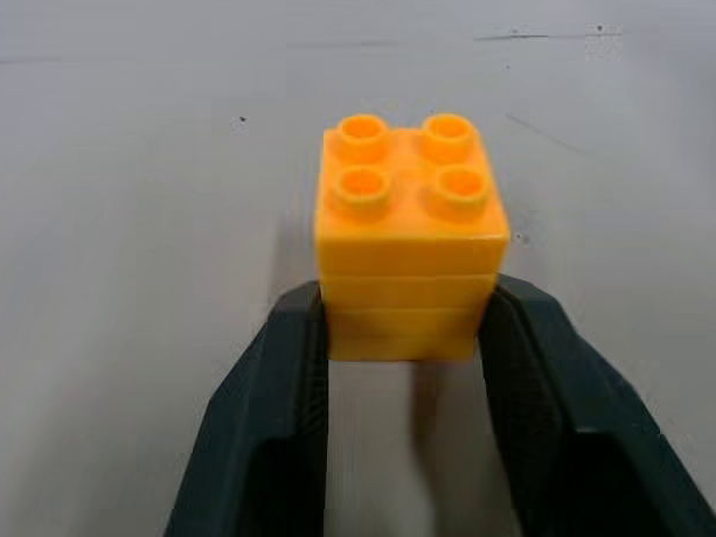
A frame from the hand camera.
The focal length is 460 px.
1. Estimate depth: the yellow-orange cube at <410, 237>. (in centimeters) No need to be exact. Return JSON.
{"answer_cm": 8}
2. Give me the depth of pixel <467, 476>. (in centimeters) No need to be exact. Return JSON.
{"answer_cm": 9}
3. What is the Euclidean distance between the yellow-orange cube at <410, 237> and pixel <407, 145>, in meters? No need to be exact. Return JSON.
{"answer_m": 0.02}
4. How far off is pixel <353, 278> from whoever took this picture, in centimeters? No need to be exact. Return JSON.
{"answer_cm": 8}
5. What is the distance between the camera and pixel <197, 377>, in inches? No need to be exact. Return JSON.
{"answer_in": 4}
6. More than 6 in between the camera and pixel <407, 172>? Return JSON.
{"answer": false}
